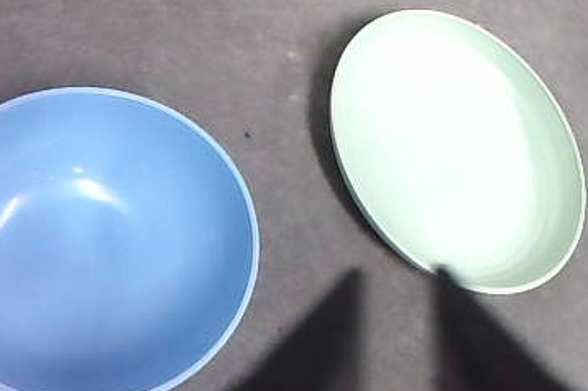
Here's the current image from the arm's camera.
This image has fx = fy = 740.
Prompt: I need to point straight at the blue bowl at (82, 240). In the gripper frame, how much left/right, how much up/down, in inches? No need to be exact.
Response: left: 6, then down: 4

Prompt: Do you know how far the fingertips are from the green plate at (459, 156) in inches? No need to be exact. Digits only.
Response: 15

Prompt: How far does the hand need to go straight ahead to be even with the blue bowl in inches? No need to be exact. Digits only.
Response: 8

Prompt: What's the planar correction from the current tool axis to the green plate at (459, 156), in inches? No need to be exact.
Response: right: 2, then down: 5

